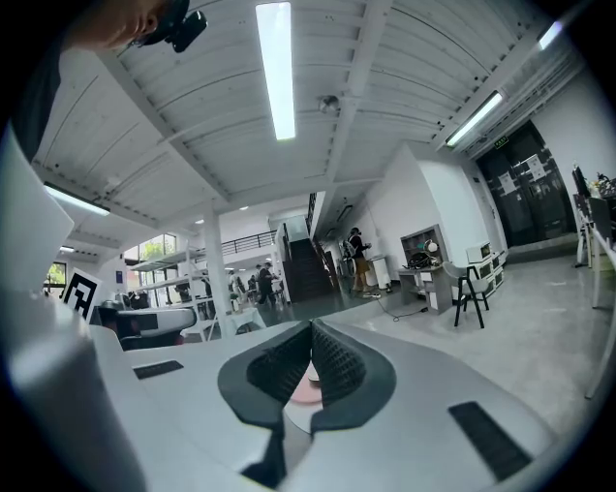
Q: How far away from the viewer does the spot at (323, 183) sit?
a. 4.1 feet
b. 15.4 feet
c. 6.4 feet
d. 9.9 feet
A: d
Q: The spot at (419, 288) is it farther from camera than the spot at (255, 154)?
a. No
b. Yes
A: b
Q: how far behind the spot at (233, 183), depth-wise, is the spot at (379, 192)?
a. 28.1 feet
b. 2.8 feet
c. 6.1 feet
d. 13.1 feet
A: b
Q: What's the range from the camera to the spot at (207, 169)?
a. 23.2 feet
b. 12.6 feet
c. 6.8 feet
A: c
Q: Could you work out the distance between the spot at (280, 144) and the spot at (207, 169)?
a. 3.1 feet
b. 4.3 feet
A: b
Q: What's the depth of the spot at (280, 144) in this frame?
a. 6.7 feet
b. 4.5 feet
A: a
